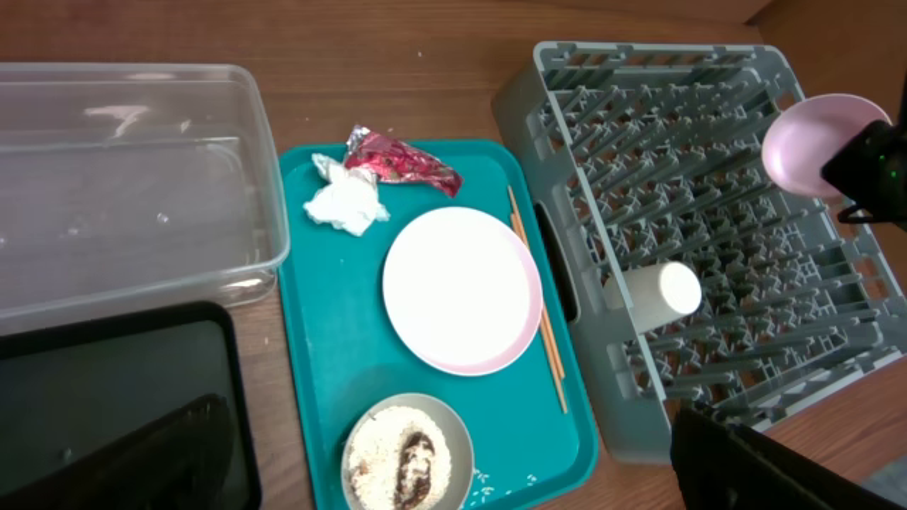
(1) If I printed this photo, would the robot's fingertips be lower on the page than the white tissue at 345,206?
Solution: yes
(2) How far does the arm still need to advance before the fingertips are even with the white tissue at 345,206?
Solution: ~37 cm
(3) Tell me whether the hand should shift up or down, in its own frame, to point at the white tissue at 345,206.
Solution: down
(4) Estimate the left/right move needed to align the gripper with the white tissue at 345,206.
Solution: left by 11 cm
